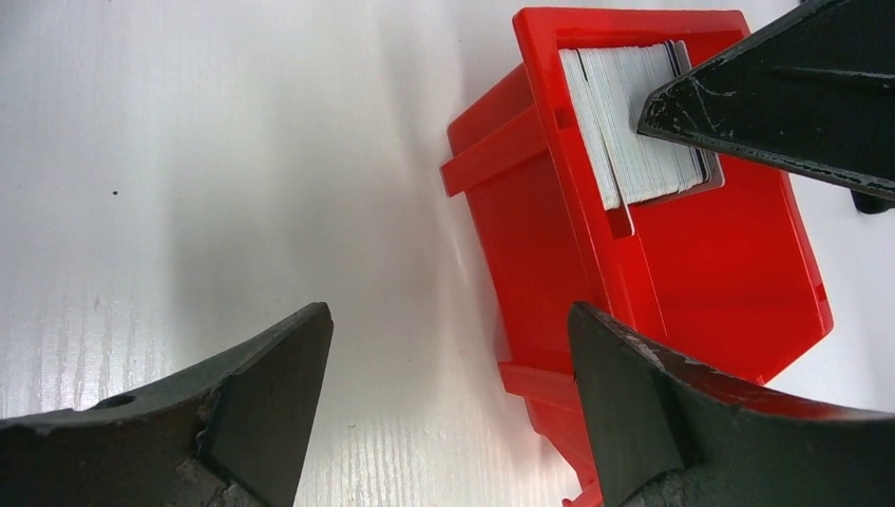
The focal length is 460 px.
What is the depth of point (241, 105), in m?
0.170
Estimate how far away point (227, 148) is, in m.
0.166
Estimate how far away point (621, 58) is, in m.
0.156
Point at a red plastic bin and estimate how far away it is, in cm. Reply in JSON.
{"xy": [706, 280], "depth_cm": 22.2}
